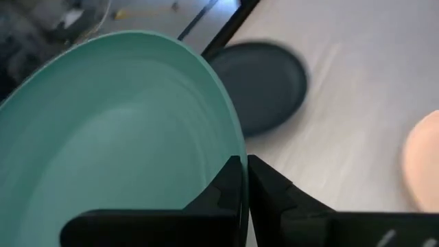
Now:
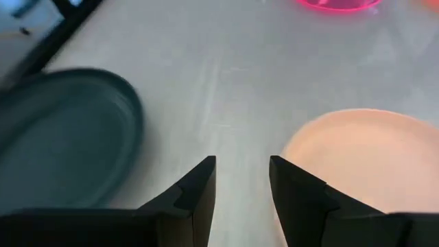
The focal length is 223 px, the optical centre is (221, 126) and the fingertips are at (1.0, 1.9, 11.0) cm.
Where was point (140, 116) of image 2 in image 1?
[304, 77]
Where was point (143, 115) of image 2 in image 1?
[306, 77]
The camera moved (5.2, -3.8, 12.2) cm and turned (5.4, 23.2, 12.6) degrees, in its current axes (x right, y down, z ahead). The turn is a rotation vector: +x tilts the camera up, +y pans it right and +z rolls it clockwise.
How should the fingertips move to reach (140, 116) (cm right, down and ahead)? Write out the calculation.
Same point in image 1: (304, 77)
Lens distortion: small
Corrected for the turn = (304, 77) rotated by (-5.4, -23.2, -12.6) degrees = (201, 95)
Parallax in x = 201 - 140 = 61 px
Pixels from centre = 201 - 221 = -20 px
Depth = (focal length * move right - pixels from centre * move ahead) / parallax = (223 * 5.2 - (-20) * 12.2) / 61 = (1159.6 - (-244)) / 61 = 1403.6 / 61 = 23.0 cm
Right of the camera = (x - centre x) * depth / focal length = (140 - 221) * 23.0 / 223 = -8.4 cm
Down from the camera = (y - centre y) * depth / focal length = (116 - 126) * 23.0 / 223 = -1.0 cm
From the fingertips = (right, down, depth) - fingertips = (-8.4, -1.0, 23.0) - (1.0, 1.9, 11.0) = (-9.4, -2.9, 12.0) cm
Would closing now pinch that exact spot? no
